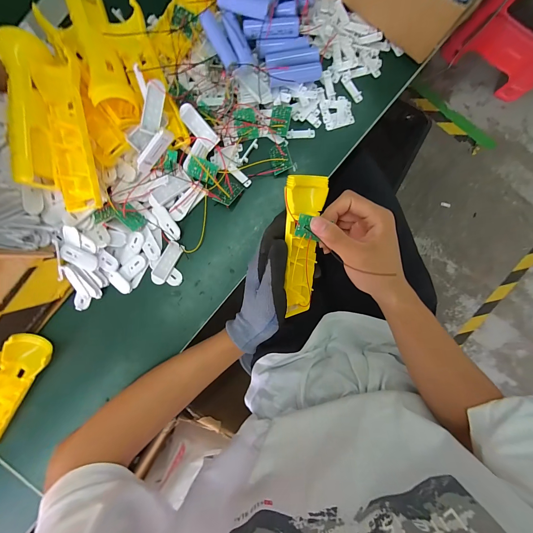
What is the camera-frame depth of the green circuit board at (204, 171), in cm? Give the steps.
Edge pixels: (186, 167), (217, 177)
Physical span across the view: about 4.0 cm
Span in the image = sqrt((217 - 186)^2 + (177 - 167)^2) = 33 px
Focal length: about 270 px
Depth = focal length * physical span / span in the image = 270 * 4.0 / 33 = 32.7 cm
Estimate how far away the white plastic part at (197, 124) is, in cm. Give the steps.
Edge pixels: (180, 106), (215, 146)
Physical span across the view: about 6.4 cm
Span in the image = sqrt((215 - 180)^2 + (146 - 106)^2) = 53 px
Depth = focal length * physical span / span in the image = 270 * 6.4 / 53 = 32.6 cm
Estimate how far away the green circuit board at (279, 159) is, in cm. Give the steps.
Edge pixels: (275, 144), (283, 173)
Physical span across the view: about 3.8 cm
Span in the image = sqrt((283 - 275)^2 + (173 - 144)^2) = 30 px
Depth = focal length * physical span / span in the image = 270 * 3.8 / 30 = 34.2 cm
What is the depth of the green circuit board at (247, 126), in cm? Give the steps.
Edge pixels: (246, 107), (246, 140)
Physical span across the view: about 4.1 cm
Span in the image = 140 - 107 = 33 px
Depth = focal length * physical span / span in the image = 270 * 4.1 / 33 = 33.5 cm
